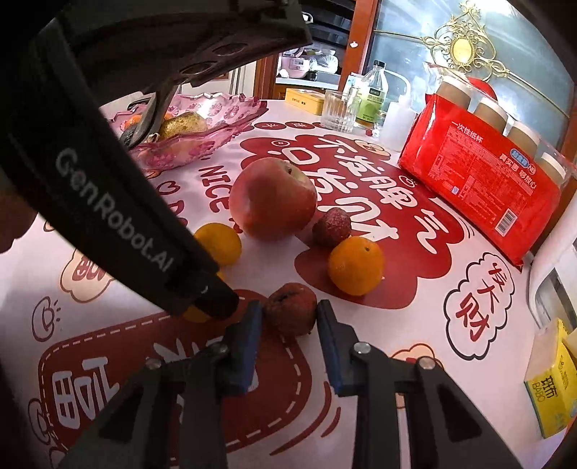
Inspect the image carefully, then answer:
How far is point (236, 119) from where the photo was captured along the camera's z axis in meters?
0.28

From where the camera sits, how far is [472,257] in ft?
0.69

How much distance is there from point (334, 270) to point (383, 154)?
0.34m

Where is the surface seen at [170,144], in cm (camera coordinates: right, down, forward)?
(-9.8, -8.6, 14.8)

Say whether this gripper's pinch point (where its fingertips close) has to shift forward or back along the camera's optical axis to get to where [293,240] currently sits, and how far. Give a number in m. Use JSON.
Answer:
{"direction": "forward", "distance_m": 0.054}

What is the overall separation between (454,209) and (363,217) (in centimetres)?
20.6

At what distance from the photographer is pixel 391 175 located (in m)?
0.31

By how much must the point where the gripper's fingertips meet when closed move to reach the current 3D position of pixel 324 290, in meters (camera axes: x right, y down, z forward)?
(0.024, -0.006, 0.025)

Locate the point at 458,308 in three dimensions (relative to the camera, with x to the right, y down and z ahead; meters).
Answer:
(0.158, 0.056, 0.155)

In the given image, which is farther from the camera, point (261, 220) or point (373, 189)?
point (373, 189)

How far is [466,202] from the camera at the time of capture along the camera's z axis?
9.96 inches

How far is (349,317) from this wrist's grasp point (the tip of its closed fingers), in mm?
43

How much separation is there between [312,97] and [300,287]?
0.57 metres

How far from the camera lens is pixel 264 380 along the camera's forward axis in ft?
0.35

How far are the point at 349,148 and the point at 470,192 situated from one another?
0.22 meters

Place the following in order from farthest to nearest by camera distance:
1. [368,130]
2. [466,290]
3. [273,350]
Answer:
[368,130]
[466,290]
[273,350]

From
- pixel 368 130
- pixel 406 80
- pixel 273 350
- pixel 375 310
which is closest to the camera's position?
pixel 273 350

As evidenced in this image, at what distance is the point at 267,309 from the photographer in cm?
11.7

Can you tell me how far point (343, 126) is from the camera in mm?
419

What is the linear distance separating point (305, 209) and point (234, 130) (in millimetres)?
120

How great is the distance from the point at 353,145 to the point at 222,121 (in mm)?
244

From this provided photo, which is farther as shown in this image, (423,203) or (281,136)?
(281,136)

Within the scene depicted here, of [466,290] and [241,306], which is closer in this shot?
[241,306]

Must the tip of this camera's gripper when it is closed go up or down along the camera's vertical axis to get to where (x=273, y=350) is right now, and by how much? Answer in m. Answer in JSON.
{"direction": "down", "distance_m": 0.024}

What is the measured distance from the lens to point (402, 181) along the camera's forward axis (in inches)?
11.97

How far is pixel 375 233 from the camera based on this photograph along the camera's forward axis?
8.09 inches

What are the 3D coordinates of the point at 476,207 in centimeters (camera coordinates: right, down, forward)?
(28.5, -6.2, 24.1)
